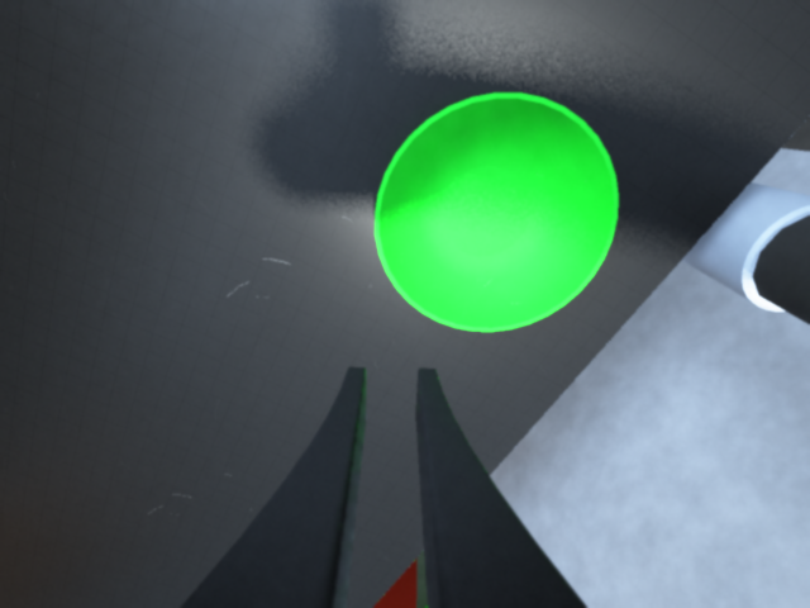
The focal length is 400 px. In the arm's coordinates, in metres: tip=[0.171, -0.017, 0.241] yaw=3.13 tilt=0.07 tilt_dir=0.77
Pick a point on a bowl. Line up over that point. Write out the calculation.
Bowl: pixel (496, 212)
Going straight down, the gripper lands at: (409, 208)
Error right in the picture ≈ 0.069 m
Error up in the picture ≈ -0.003 m
Picture right, in the arm's axes = (cos(yaw), sin(yaw)) = (cos(3.13), sin(3.13)) = (-1.000, 0.012)
Picture up, in the arm's axes = (-sin(yaw), cos(yaw)) = (-0.012, -1.000)
Move = error right × picture right + error up × picture up = 0.069 × (-1.000, 0.012) + (-0.003) × (-0.012, -1.000) = (-0.069, 0.004) m
Target = tip + move = (0.171, -0.017) + (-0.069, 0.004) = (0.102, -0.013) m
Length of the move = √((-0.069)² + 0.004²) = 0.069 m
Lined up before moving (within 0.02 m)? 0.069 ≥ 0.02, so no
